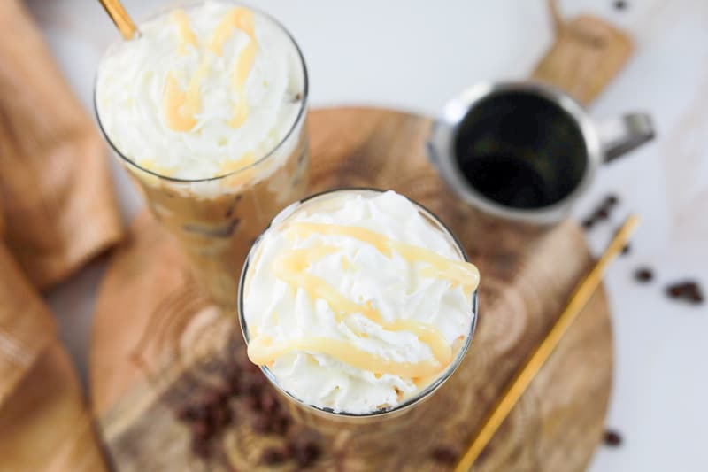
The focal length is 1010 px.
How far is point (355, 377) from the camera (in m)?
0.344
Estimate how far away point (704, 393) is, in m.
0.482
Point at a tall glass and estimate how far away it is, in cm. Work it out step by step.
Position in the image: (376, 420)
Edge pixels: (342, 191), (373, 457)
Apparent span = √((373 − 342)² + (457 − 191)²) = 268 px
Actual span ≈ 10.8 cm
Distance from the camera = focal length × actual span ÷ apparent span = 1010 × 10.8 ÷ 268 = 40.7 cm
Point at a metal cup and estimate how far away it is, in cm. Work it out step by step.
Position in the image: (527, 149)
Edge pixels: (429, 150), (652, 136)
Apparent span = √((652 − 429)² + (150 − 136)²) = 223 px
Actual span ≈ 10.7 cm
Distance from the camera = focal length × actual span ÷ apparent span = 1010 × 10.7 ÷ 223 = 48.5 cm
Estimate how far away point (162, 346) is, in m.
0.468
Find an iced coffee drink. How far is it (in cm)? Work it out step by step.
Position in the image: (357, 303)
Edge pixels: (239, 303), (474, 303)
Apparent span = 474 − 239 = 235 px
Actual span ≈ 8.1 cm
Distance from the camera = focal length × actual span ÷ apparent span = 1010 × 8.1 ÷ 235 = 34.8 cm
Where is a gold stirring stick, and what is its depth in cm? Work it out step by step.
Position in the image: (547, 346)
Edge pixels: (458, 470), (635, 217)
Apparent span = √((635 − 458)² + (470 − 217)²) = 309 px
Actual span ≈ 14.0 cm
Distance from the camera = focal length × actual span ÷ apparent span = 1010 × 14.0 ÷ 309 = 45.8 cm
